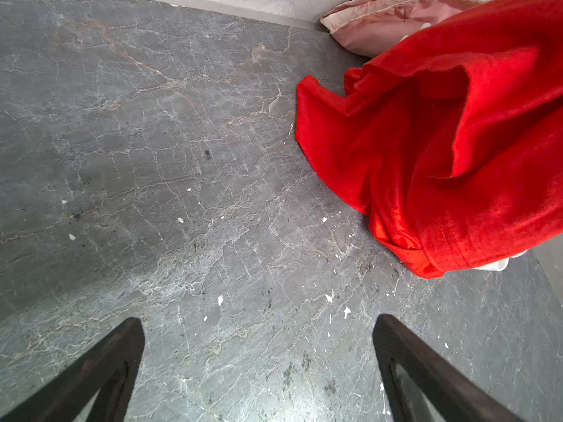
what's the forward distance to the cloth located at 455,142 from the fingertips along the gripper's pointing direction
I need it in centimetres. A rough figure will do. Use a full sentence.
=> The cloth located at 455,142 lies ahead of the gripper tips, along the gripper axis, by 13 centimetres.
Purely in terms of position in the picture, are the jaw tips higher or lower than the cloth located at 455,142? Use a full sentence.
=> In the picture, the jaw tips appear lower than the cloth located at 455,142.
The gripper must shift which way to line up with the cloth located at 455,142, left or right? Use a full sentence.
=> To center on the cloth located at 455,142, the arm must translate right.
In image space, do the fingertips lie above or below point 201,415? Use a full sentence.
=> The fingertips appear above point 201,415 in the shot.
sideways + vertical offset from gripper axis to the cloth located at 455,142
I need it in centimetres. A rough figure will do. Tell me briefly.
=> It's 16 centimetres to the right and 4 centimetres up.
